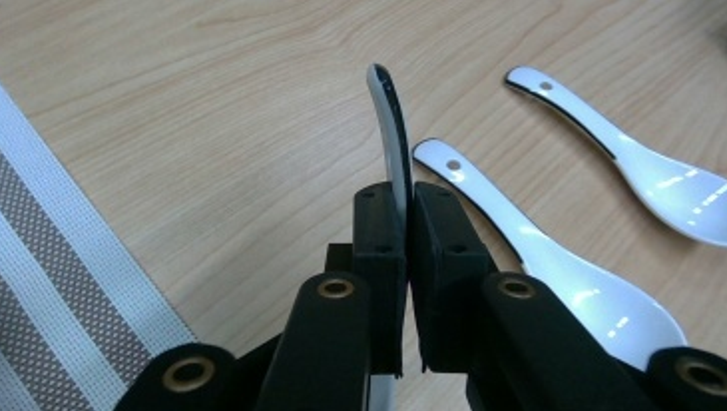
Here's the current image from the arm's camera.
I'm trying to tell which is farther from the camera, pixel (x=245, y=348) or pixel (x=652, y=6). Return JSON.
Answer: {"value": "pixel (x=652, y=6)"}
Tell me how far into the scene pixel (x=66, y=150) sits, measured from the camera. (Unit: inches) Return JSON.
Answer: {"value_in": 6.9}
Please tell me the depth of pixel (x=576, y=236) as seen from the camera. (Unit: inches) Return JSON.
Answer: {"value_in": 7.8}
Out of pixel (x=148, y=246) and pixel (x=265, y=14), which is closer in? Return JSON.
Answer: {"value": "pixel (x=148, y=246)"}
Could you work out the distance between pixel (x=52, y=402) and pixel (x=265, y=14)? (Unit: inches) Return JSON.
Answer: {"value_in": 7.4}
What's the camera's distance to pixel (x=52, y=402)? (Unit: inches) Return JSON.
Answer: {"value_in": 5.5}
